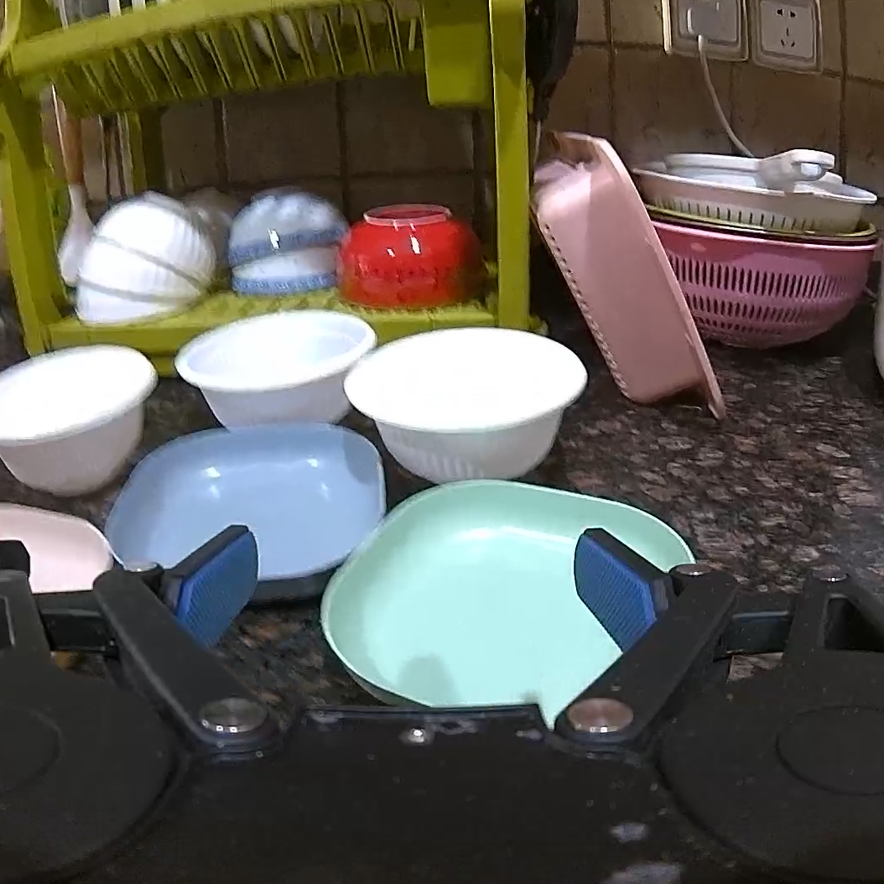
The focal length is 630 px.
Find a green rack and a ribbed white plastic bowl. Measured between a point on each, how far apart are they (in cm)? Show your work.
Green rack: at (444, 19), depth ≈ 37.1 cm
Ribbed white plastic bowl: at (458, 402), depth ≈ 38.1 cm
Offset in the image plane ≈ 25.6 cm
Depth offset = 38.1 - 37.1 = 1.0 cm
Straight-line distance = √(offset in the image plane² + depth offset²) = √(25.6² + 1.0²) = 25.6 cm
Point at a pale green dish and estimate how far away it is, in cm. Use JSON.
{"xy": [458, 606], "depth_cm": 25.1}
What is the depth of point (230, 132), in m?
0.68
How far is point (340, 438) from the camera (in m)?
0.35
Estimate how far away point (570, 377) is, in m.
0.33
